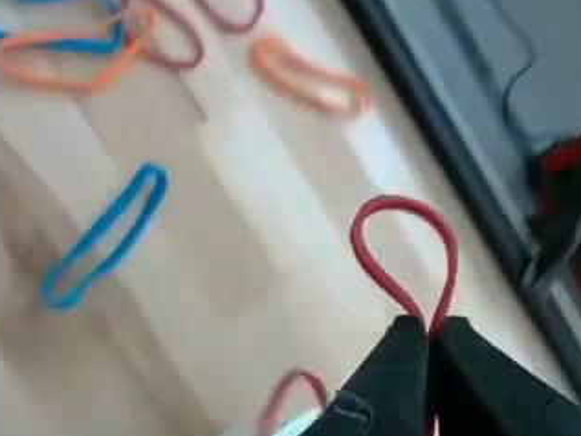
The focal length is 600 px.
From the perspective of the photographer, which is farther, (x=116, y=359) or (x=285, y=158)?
(x=285, y=158)

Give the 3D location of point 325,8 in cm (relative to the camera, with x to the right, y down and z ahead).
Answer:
(2.4, -13.5, 39.2)

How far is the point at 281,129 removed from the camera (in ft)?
1.17

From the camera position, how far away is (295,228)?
0.34m

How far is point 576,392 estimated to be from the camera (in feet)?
1.33

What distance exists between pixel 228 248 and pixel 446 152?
0.17 meters

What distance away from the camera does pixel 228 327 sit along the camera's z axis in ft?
1.03

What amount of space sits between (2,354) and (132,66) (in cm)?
15.4

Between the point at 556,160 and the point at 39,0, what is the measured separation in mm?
1473

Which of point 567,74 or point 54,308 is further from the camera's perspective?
point 567,74

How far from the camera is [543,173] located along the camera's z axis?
1.56 meters

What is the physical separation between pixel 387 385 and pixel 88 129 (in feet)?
0.88

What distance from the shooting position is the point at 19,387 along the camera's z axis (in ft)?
0.89

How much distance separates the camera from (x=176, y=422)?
0.960ft

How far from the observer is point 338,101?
1.239 ft

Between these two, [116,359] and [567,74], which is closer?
[116,359]

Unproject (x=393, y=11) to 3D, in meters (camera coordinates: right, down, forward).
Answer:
(0.069, -0.137, 0.397)
